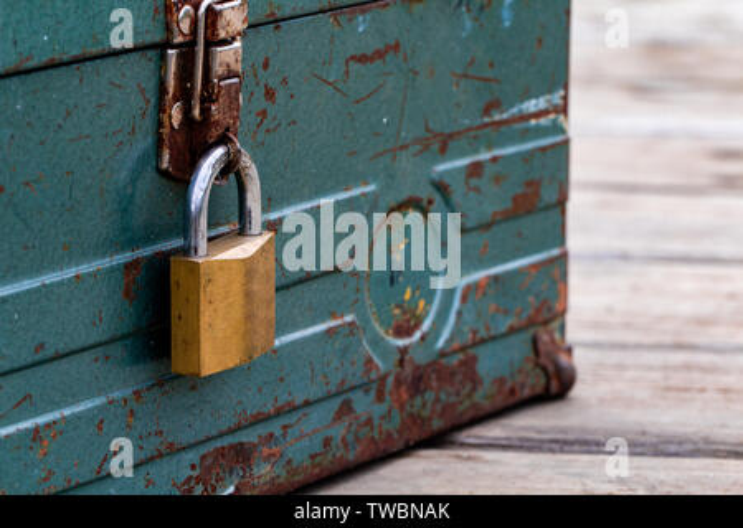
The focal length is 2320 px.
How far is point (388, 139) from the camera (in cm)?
81.0
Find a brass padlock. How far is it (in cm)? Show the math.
Location: (223, 278)
Endpoints: (213, 373), (231, 147)
Size in pixels = sqrt((231 - 213)^2 + (373 - 147)^2) = 227 px
Physical size: about 7.2 cm
Depth = focal length * physical size / size in pixels = 2320 * 7.2 / 227 = 73.6 cm
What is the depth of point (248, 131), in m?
0.76
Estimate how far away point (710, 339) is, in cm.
98.5
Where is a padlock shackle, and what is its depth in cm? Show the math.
Location: (203, 198)
Endpoints: (190, 256), (243, 150)
Size in pixels = sqrt((243 - 190)^2 + (256 - 150)^2) = 119 px
Physical size: about 3.7 cm
Depth = focal length * physical size / size in pixels = 2320 * 3.7 / 119 = 72.1 cm
